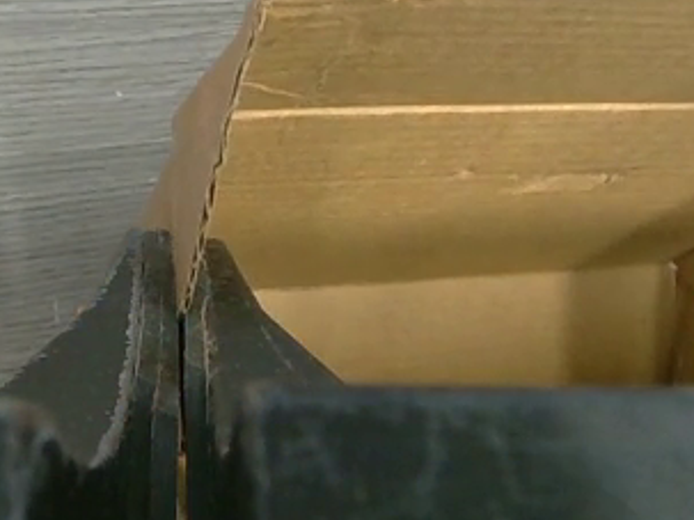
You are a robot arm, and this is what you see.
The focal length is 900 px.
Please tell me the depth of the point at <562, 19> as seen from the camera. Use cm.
12.3 cm from the camera.
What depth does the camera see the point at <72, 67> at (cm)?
About 23.4 cm.
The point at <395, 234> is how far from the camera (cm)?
21.0 cm, roughly.
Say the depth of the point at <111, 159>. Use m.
The camera is 0.235 m from the point at <111, 159>.
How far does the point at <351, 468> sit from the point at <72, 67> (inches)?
My estimate is 8.7 in.
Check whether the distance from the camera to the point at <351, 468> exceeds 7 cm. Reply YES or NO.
NO
